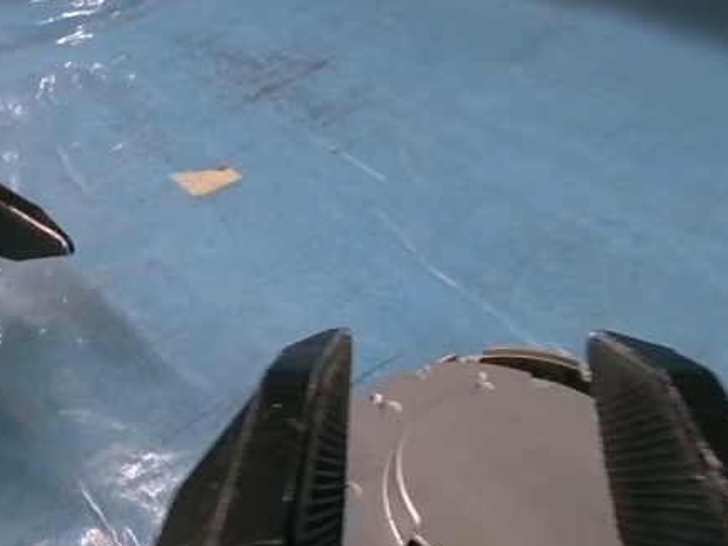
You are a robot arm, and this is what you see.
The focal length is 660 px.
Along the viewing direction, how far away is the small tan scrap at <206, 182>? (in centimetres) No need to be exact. 34 cm
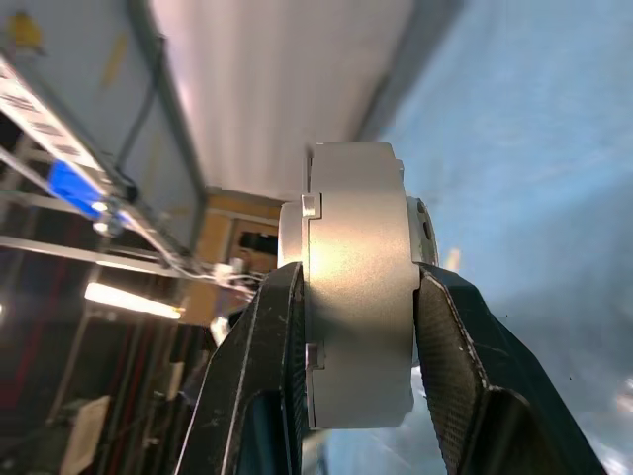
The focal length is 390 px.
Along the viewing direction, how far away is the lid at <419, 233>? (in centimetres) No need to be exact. 10 cm
